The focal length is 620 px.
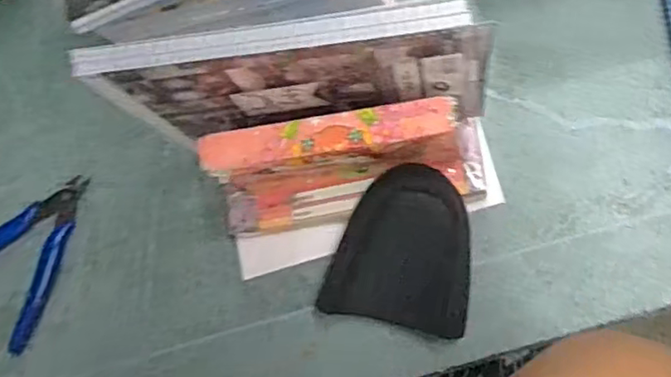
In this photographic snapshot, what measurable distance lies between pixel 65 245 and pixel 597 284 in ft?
1.305

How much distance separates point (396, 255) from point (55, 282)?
0.849 ft

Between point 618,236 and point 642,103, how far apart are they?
10.7 cm

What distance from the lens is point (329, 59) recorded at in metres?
0.340

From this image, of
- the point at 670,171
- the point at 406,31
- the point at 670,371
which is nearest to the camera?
the point at 670,371

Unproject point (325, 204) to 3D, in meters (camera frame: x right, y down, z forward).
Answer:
(-0.004, 0.010, 0.470)

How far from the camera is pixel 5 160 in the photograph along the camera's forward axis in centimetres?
57.5

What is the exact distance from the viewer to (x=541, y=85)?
1.548 feet

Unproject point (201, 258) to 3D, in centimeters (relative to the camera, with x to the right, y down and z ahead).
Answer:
(-9.3, 4.9, 50.9)

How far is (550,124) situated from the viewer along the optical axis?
46.3 cm

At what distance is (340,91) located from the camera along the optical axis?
38.6cm

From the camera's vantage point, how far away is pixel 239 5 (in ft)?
1.487

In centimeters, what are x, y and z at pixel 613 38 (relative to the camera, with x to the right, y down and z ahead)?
(22.4, -12.1, 46.5)

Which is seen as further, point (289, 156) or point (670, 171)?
point (670, 171)

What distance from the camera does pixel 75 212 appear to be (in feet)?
1.777

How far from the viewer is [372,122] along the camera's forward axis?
0.370 m

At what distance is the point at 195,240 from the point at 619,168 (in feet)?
1.066

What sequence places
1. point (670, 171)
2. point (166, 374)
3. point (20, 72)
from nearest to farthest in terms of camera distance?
point (670, 171), point (166, 374), point (20, 72)

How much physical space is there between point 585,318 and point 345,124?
0.220 metres

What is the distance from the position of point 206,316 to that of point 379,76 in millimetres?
234

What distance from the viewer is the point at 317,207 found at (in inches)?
18.58

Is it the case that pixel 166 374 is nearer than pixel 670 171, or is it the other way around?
pixel 670 171
